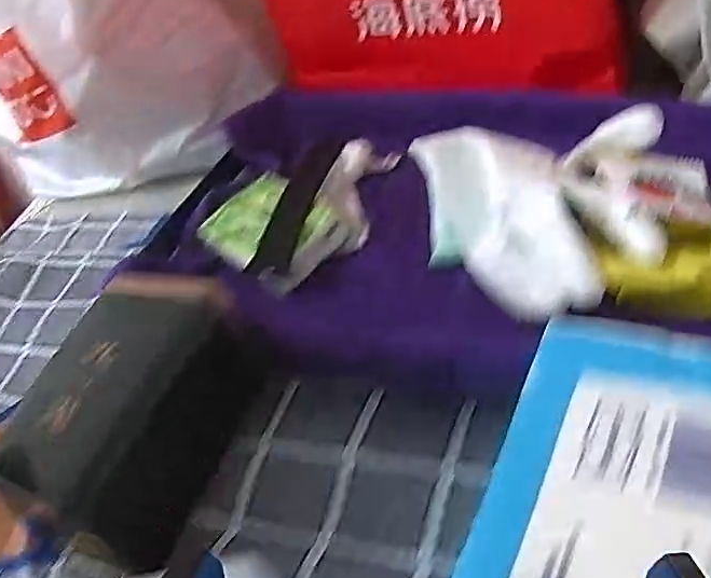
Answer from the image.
[INFO] real distance pixel (409, 478) to pixel (415, 117): 10.0 in
[INFO] real distance pixel (576, 275) to pixel (273, 245): 6.3 in
[INFO] real distance pixel (532, 547) to pixel (222, 487): 6.2 in
[INFO] pixel (532, 547) distance from viewpoint: 6.6 in
[INFO] pixel (271, 155) camera range: 17.4 in
